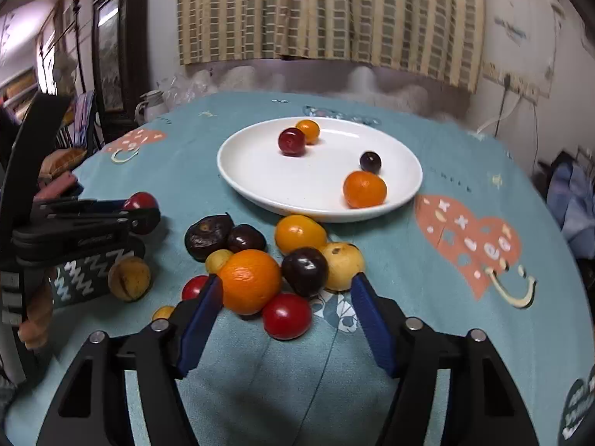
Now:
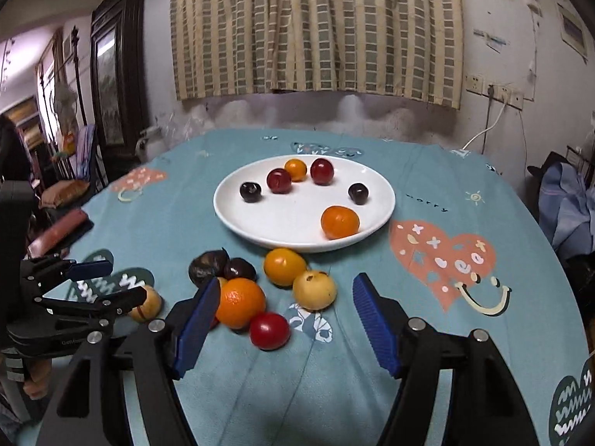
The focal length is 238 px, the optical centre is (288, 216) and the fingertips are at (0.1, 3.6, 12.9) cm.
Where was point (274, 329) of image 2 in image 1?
[292, 315]
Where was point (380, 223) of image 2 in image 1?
[409, 195]
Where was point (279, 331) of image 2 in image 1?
[299, 318]
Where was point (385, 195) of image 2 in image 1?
[411, 166]
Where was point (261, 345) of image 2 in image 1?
[276, 334]
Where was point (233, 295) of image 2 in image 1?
[241, 272]
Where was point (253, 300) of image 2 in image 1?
[265, 278]
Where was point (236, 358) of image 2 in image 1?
[242, 350]
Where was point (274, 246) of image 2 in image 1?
[288, 212]
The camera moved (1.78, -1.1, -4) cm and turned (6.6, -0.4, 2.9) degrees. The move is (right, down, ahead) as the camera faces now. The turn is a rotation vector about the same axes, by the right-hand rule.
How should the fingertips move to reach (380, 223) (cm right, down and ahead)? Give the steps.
In image 1: (409, 195)
Lens distortion: too large to triangulate
Estimated depth ≈ 25.1 cm
Right of the camera ≈ 10.3 cm
Down from the camera ≈ 0.8 cm
Offset = (right, down, depth) − fingertips = (10.3, 0.8, 25.1) − (0.1, 3.6, 12.9) = (10.2, -2.8, 12.2) cm
Between the fingers? no
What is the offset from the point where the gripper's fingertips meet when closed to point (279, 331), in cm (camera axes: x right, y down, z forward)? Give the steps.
In image 1: (299, 318)
Lens distortion: small
Corrected for the turn = (299, 318) rotated by (-6.6, 0.4, -2.9) degrees = (308, 352)
Shift in x = 308 − 279 = 29 px
Pixels from centre = 308 − 288 = 20 px
Depth = (focal length × move right − pixels from centre × move ahead) ÷ shift = (238 × 1.78 − 20 × (-4)) ÷ 29 = (423.64 − (-80)) ÷ 29 = 503.64 ÷ 29 = 17.4 cm
Right of the camera ≈ -0.7 cm
Down from the camera ≈ 9.2 cm
Offset = (right, down, depth) − fingertips = (-0.7, 9.2, 17.4) − (0.1, 3.6, 12.9) = (-0.8, 5.6, 4.5) cm
Between the fingers? no
